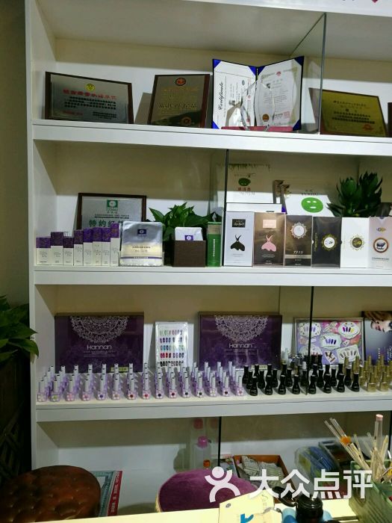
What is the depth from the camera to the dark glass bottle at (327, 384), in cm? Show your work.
Edges: (327, 373), (327, 393)
Physical span parallel to the image plane ≈ 7.7 cm
Span in pixels = 393 − 373 = 20 px
Focal length ≈ 410 px
Distance = focal length × physical span / span in pixels = 410 × 7.7 / 20 = 157.8 cm
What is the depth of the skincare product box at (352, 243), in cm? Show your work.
Edges: (355, 218), (354, 268)
Physical span parallel to the image plane ≈ 19.5 cm
Span in pixels = √((355 − 354)² + (268 − 218)²) = 50 px
Distance = focal length × physical span / span in pixels = 410 × 19.5 / 50 = 159.9 cm
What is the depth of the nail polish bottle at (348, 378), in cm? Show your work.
Edges: (348, 367), (348, 387)
Physical span parallel to the image plane ≈ 8.3 cm
Span in pixels = 387 − 367 = 20 px
Distance = focal length × physical span / span in pixels = 410 × 8.3 / 20 = 170.2 cm
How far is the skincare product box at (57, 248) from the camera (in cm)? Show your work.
Edges: (56, 231), (56, 264)
Physical span parallel to the image plane ≈ 11.4 cm
Span in pixels = 264 − 231 = 33 px
Distance = focal length × physical span / span in pixels = 410 × 11.4 / 33 = 141.6 cm
